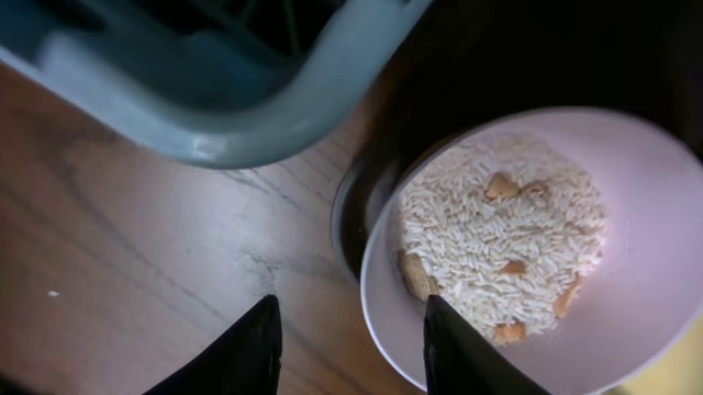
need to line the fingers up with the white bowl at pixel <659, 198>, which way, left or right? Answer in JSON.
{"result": "right"}

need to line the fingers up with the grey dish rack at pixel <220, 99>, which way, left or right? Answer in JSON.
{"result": "left"}

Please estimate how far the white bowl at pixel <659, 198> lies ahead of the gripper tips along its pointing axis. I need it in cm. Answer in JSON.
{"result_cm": 5.5}

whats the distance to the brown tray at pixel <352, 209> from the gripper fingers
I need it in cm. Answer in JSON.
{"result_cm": 6.8}

